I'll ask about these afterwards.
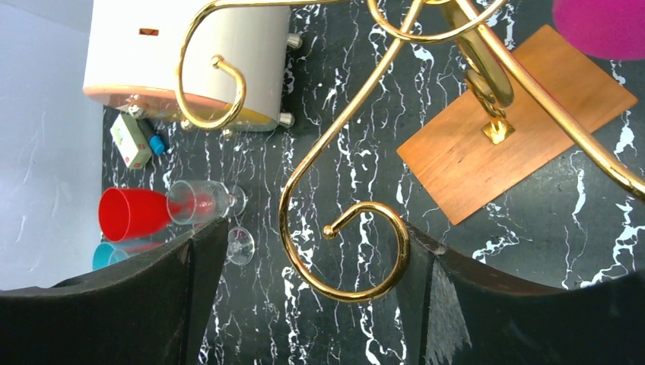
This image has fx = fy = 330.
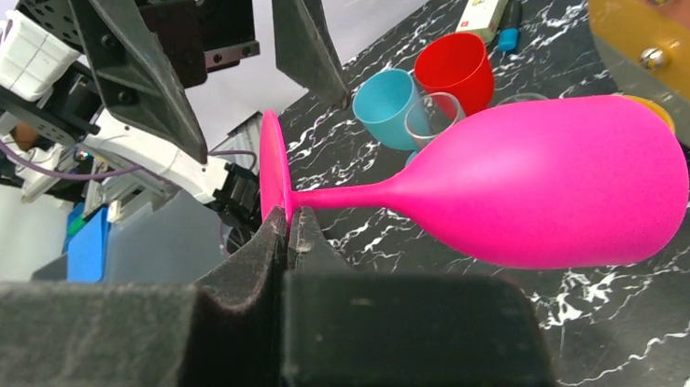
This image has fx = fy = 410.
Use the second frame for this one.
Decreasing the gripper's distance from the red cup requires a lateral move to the right.
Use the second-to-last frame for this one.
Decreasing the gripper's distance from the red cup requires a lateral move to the left.
